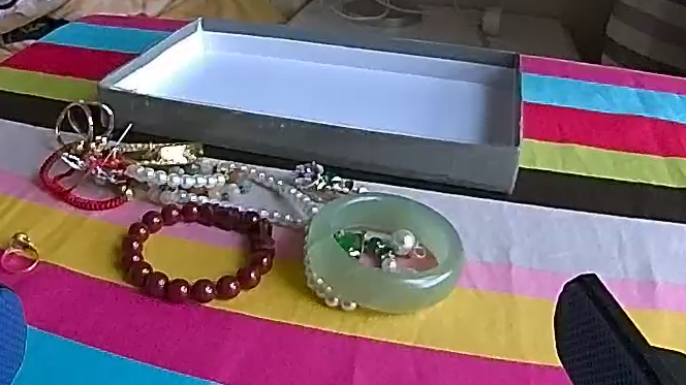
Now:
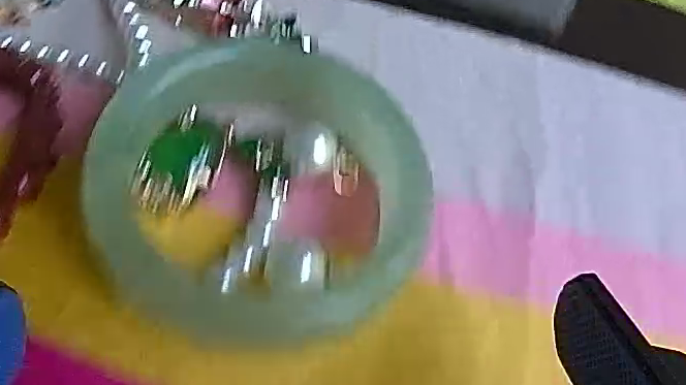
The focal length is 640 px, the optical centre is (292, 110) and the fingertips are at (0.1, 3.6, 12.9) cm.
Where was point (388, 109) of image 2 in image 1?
[442, 220]
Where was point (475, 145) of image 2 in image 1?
[477, 240]
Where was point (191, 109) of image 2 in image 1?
[342, 229]
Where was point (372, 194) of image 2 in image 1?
[432, 258]
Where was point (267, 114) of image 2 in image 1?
[377, 230]
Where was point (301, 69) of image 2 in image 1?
[397, 205]
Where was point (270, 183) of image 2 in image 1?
[386, 255]
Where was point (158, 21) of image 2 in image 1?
[311, 196]
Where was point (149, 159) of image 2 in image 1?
[330, 246]
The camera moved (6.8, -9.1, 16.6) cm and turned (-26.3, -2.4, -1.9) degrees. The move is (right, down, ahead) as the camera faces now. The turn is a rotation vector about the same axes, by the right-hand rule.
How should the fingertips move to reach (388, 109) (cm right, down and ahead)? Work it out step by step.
In image 1: (442, 220)
Lens distortion: small
Without the rotation = (442, 220) rotated by (26.3, 2.4, 1.9) degrees = (477, -75)
Parallax in y = -75 - 109 = -184 px
Pixels from centre = -75 - 110 = -185 px
Depth = (focal length × move down - pixels from centre × move ahead) / parallax = (640 × (-9.1) - (-185) × 16.6) / (-184) = (-5824 - (-3071)) / (-184) = -2753 / (-184) = 15.0 cm
Right of the camera = (x - centre x) × depth / focal length = (388 - 292) × 15.0 / 640 = 2.2 cm
Down from the camera = (y - centre y) × depth / focal length = (109 - 110) × 15.0 / 640 = 0.0 cm
Offset = (right, down, depth) - fingertips = (2.2, 0.0, 15.0) - (0.1, 3.6, 12.9) = (2.1, -3.6, 2.1) cm
Would closing now pinch that exact spot? no
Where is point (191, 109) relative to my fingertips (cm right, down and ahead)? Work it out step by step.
In image 1: (342, 229)
Lens distortion: small
Without the rotation = (342, 229) rotated by (26.3, 2.4, 1.9) degrees = (372, -69)
Parallax in x = 372 - 191 = 181 px
Pixels from centre = 372 - 292 = 80 px
Depth = (focal length × move right - pixels from centre × move ahead) / parallax = (640 × 6.8 - 80 × 16.6) / 181 = (4352 - 1328) / 181 = 3024 / 181 = 16.7 cm
Right of the camera = (x - centre x) × depth / focal length = (191 - 292) × 16.7 / 640 = -2.6 cm
Down from the camera = (y - centre y) × depth / focal length = (109 - 110) × 16.7 / 640 = 0.0 cm
Offset = (right, down, depth) - fingertips = (-2.6, 0.0, 16.7) - (0.1, 3.6, 12.9) = (-2.7, -3.6, 3.8) cm
Would closing now pinch that exact spot? no
